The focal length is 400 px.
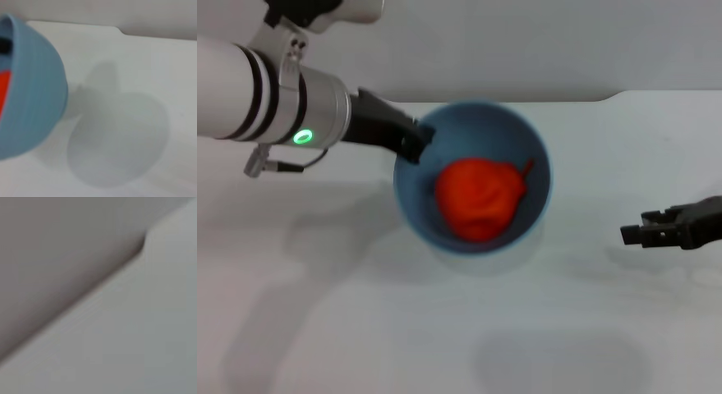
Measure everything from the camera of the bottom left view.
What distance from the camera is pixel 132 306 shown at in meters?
0.489

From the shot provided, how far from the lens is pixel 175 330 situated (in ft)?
1.511

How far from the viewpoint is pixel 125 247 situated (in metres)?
0.531

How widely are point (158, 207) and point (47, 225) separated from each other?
194mm

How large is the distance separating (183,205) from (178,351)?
24.9cm

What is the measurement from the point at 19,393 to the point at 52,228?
0.175m

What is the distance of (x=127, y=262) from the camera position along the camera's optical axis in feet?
1.798

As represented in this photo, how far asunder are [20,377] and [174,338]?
0.572 feet

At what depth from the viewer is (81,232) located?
1.483 feet

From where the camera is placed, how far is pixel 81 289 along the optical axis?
50.9cm

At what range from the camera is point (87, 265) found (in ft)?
1.618

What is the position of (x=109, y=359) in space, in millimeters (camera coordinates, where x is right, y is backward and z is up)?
(12, -439, -70)

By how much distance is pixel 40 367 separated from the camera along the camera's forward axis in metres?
0.438

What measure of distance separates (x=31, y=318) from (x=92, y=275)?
9.9cm

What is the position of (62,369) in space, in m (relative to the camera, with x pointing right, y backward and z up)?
(-0.039, -0.434, -0.080)

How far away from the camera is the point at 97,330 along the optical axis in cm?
46.7

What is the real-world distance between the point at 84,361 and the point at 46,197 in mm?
179

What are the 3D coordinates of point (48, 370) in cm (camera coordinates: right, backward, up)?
(-5.3, -43.5, -8.0)
